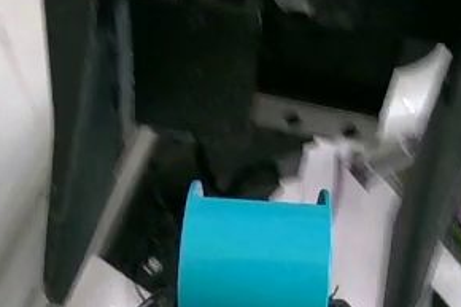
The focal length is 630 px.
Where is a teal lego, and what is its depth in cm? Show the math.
Location: (255, 258)
Opposite edges: (178, 294), (328, 302)
Size in pixels = √((328 - 178)² + (302 - 294)²) = 150 px
Actual size ≈ 3.2 cm
Depth = focal length × actual size / size in pixels = 630 × 3.2 / 150 = 13.4 cm
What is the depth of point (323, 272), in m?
0.132
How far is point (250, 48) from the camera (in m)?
0.187
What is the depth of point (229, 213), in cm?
13.5
